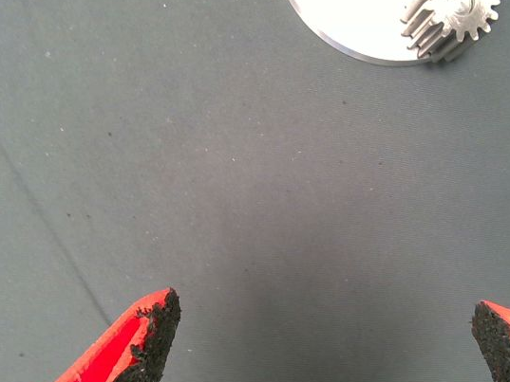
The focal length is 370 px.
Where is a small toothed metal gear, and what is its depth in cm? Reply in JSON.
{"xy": [443, 19], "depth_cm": 18.5}
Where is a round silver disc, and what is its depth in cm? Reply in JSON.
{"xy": [355, 19], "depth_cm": 19.8}
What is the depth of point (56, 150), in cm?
18.3
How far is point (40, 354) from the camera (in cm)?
18.1
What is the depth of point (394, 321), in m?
0.205
